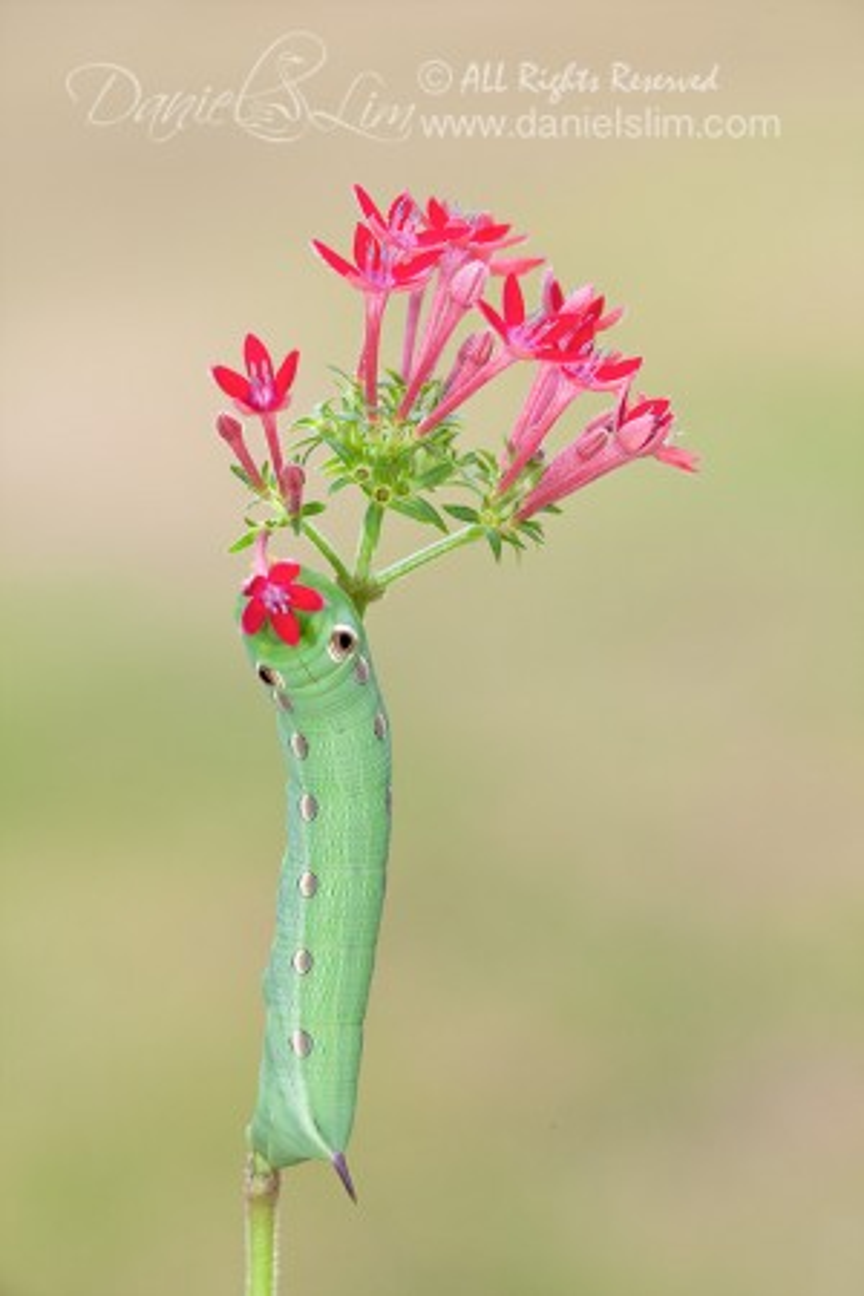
the flower cluster grip opening (cm) = 5.1
depth to the star-shaped red flower at (277, 603) (cm) = 35.4
range to the red pentas flower at (609, 450) (cm) = 36.1
